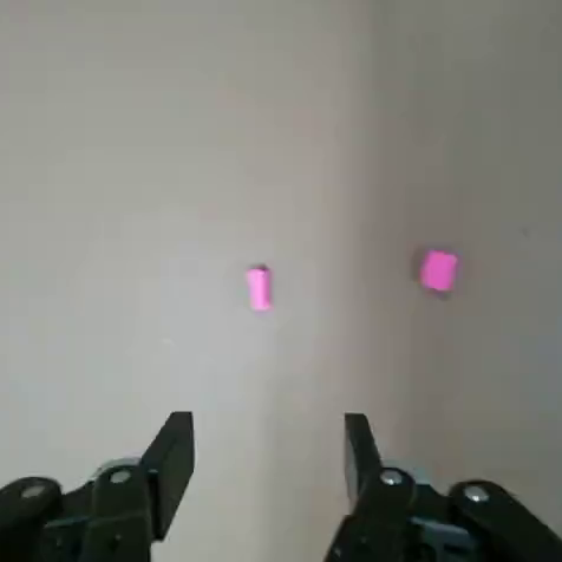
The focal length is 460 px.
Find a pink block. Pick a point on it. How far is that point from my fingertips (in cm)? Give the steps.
Where the fingertips would meet: at (270, 433), depth ≈ 15.6 cm
Pink block: at (438, 267), depth ≈ 40.7 cm
Ahead = object depth - fingertip depth = 40.7 - 15.6 = 25.1 cm
Right of the fingertips ≈ 13.6 cm
Down from the fingertips ≈ -6.6 cm
Distance = sqrt(ahead^2 + right^2 + down^2) = sqrt(25.1^2 + 13.6^2 + (-6.6)^2) = 29.3 cm
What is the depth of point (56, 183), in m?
0.433
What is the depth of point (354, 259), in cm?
42.5
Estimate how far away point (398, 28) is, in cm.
39.0
